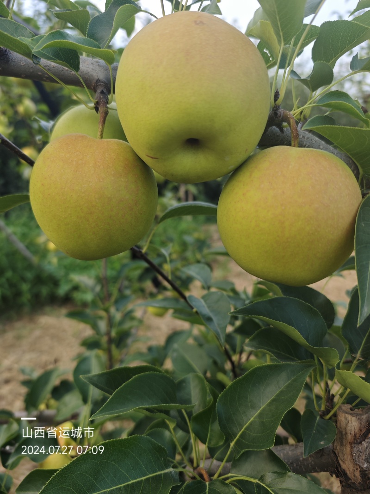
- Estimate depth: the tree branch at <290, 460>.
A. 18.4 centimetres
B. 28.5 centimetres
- B.
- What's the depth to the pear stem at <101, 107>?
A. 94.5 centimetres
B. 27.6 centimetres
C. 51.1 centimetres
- B.
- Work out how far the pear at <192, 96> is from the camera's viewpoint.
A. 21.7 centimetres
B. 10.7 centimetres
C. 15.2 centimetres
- A.
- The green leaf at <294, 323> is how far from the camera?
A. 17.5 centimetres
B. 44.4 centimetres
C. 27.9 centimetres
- C.
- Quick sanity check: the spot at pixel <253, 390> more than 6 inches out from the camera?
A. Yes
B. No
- A.
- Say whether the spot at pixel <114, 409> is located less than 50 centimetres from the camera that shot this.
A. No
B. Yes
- B.
